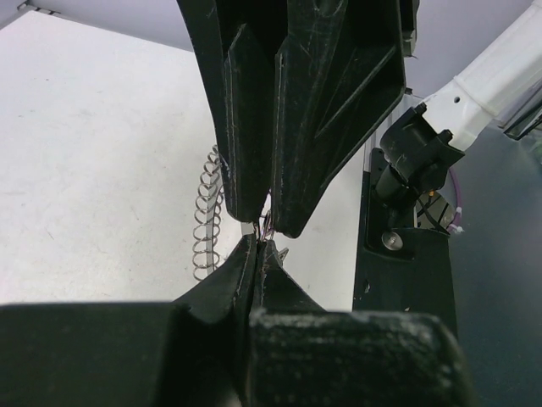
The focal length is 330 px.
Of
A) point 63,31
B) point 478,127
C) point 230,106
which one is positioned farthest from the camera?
point 63,31

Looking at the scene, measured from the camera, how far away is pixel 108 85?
56.7 cm

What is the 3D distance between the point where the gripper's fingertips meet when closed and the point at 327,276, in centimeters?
29.0

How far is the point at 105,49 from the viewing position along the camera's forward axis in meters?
0.62

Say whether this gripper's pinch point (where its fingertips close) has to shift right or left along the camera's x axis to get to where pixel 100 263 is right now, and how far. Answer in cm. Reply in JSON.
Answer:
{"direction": "left", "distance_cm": 19.3}

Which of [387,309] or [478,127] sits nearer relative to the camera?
[478,127]

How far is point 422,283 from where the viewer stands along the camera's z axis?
43.3 cm

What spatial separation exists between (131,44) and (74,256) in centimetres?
45.7

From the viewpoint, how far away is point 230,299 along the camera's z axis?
0.264 ft

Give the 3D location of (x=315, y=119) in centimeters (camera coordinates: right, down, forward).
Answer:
(1.4, -2.7, 10.4)

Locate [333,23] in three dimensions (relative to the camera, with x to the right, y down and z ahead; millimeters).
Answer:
(17, -50, 90)

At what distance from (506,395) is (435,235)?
20.3cm

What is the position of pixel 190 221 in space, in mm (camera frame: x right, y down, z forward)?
(-104, 19, 437)

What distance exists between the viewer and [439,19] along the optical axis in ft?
1.86

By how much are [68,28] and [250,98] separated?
0.73 meters

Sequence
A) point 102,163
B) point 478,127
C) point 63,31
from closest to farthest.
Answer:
1. point 478,127
2. point 102,163
3. point 63,31

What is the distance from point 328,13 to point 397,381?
0.09 m

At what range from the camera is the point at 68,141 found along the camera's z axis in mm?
485

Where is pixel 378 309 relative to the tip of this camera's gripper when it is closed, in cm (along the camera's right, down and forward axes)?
(13.9, 10.8, 25.5)

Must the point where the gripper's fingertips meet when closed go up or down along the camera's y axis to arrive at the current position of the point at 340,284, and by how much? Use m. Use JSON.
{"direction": "down", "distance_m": 0.079}

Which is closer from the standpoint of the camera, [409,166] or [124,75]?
[409,166]

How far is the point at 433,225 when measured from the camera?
0.49 m

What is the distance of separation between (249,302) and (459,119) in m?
0.36

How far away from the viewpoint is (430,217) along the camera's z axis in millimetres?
490

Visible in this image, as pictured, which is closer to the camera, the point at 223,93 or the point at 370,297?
the point at 223,93

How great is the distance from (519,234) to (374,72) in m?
0.53

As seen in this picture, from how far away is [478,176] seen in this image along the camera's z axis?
0.57 metres
